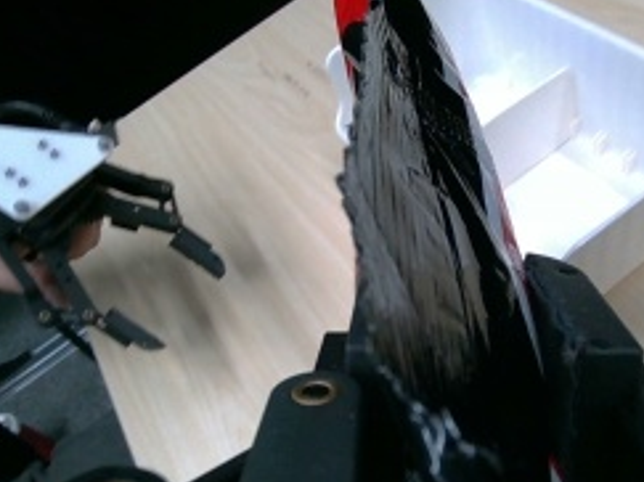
### Give me the depth of the packet near (433, 244). No need to be exact.
about 8 cm

### I want to know how far pixel (120, 231) is from the camera. No need to be exact.
about 54 cm

### Of pixel (388, 475) and pixel (229, 199), which sits deeper in the scene?
pixel (229, 199)

### How much deeper does pixel (11, 422) sit in the image than pixel (592, 427)? No need to be exact.
about 112 cm

### How far back from the lens is pixel (96, 260)? No need to be exact.
about 53 cm

### Tell me the distance between the camera and pixel (478, 271). No need to be exact.
about 8 cm

